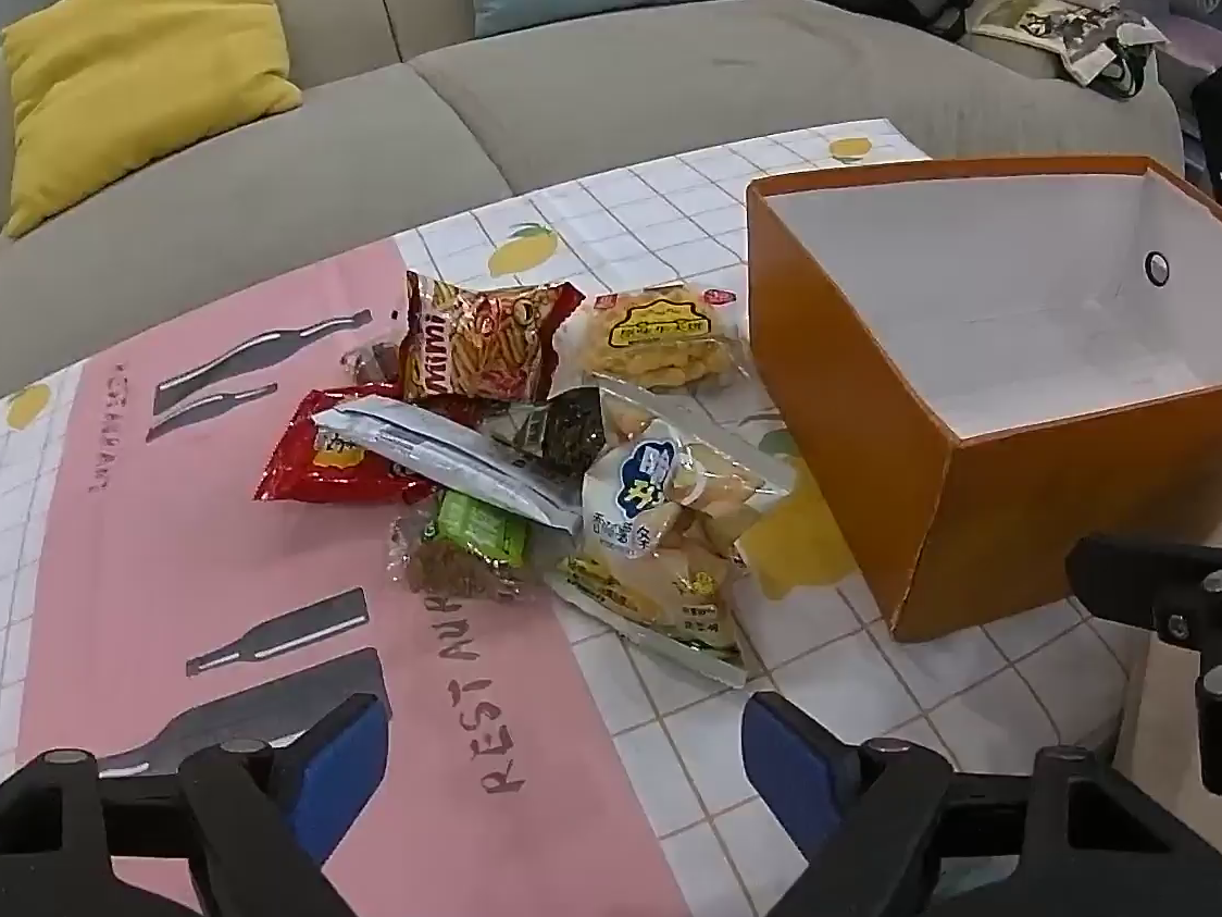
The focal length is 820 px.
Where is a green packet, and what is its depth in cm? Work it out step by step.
Position in the image: (489, 532)
Edges: (437, 511), (527, 548)
Span in the image = √((527 − 437)² + (548 − 511)²) = 97 px
Real span ≈ 4.4 cm
Depth = focal length × real span / span in the image = 820 × 4.4 / 97 = 37.2 cm
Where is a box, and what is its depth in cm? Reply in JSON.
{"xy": [1008, 360], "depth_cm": 44.0}
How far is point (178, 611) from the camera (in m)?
0.401
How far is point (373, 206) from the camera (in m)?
0.718
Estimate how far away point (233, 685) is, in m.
0.363
